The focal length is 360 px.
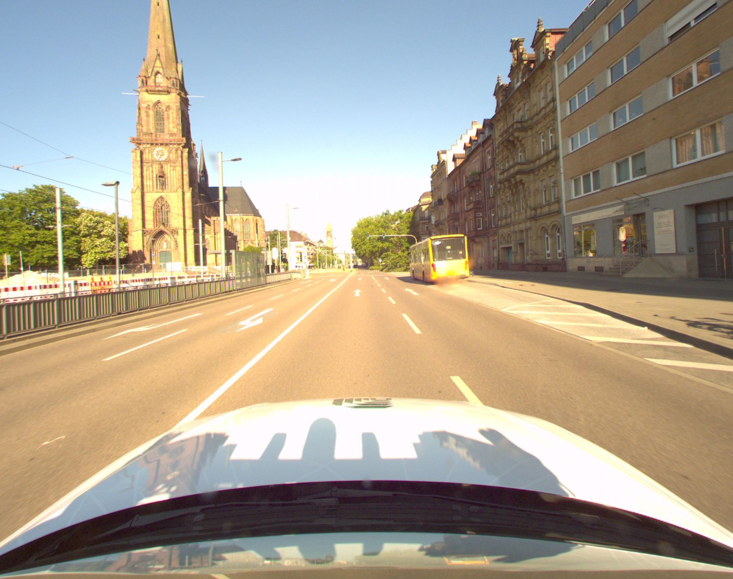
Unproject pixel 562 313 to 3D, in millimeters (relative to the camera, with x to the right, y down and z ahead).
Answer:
(5159, 588, 9834)

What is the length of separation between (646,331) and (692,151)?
1679cm

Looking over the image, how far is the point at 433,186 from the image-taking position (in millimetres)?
75611

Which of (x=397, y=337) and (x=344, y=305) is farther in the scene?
(x=344, y=305)

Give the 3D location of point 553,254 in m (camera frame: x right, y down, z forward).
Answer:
(15.55, -2.98, 30.66)

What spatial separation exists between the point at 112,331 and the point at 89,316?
1.33 m

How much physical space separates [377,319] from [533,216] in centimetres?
2795

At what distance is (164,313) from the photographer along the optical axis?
14.1 meters

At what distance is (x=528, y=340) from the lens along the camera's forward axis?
279 inches

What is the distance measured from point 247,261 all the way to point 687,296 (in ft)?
77.8

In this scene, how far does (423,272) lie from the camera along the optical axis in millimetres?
27860

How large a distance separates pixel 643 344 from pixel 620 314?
8.07ft

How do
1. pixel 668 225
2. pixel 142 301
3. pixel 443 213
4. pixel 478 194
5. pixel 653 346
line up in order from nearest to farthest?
pixel 653 346 → pixel 142 301 → pixel 668 225 → pixel 478 194 → pixel 443 213

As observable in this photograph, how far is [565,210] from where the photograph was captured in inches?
1105

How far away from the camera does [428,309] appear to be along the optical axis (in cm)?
1176

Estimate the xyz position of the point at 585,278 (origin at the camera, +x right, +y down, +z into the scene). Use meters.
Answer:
(12.19, -0.65, 20.69)

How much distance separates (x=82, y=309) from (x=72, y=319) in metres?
0.41

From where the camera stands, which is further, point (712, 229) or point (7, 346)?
point (712, 229)

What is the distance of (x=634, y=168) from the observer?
69.3 ft

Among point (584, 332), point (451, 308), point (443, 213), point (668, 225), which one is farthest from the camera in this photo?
point (443, 213)

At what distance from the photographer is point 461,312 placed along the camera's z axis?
1106 centimetres

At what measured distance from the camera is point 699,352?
5.79m

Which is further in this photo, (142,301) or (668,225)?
(668,225)
